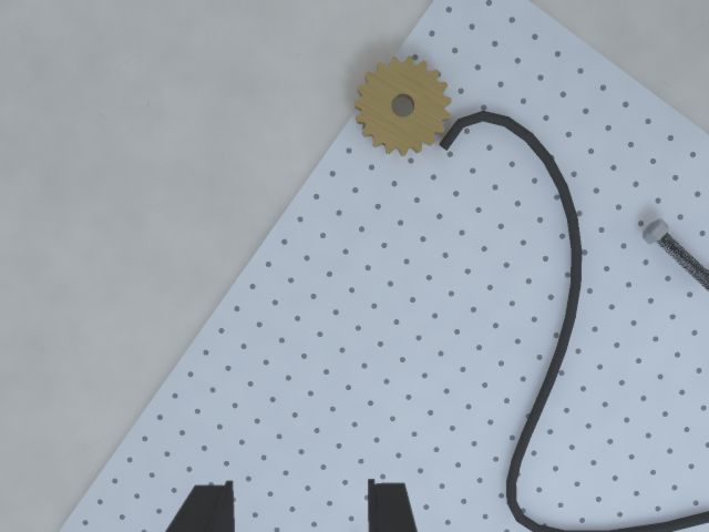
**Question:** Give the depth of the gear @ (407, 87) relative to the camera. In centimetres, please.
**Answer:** Roughly 35.7 cm from the viewpoint.

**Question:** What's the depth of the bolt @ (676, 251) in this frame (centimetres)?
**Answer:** Its depth is about 36.5 cm.

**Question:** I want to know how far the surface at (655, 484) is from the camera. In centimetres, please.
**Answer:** Estimated at 38.6 cm.

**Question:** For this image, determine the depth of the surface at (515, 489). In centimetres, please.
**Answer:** Approximately 38.2 cm.

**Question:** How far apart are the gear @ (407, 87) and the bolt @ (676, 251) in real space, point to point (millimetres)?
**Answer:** Roughly 168 mm.

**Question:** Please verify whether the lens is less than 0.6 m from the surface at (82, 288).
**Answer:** Yes.

